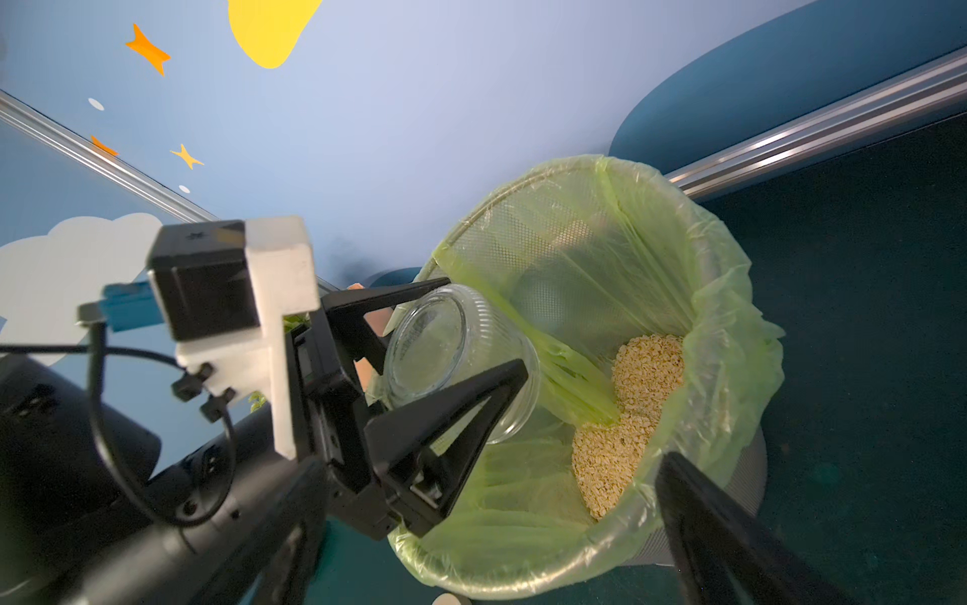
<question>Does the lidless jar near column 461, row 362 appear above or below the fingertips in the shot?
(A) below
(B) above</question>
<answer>(B) above</answer>
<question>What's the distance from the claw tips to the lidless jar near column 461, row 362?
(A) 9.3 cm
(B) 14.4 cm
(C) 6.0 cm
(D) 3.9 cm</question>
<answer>(A) 9.3 cm</answer>
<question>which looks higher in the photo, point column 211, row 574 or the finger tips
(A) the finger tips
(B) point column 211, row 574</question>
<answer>(A) the finger tips</answer>
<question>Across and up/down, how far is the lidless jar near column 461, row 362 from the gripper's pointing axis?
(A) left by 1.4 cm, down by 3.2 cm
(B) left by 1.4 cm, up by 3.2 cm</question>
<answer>(A) left by 1.4 cm, down by 3.2 cm</answer>
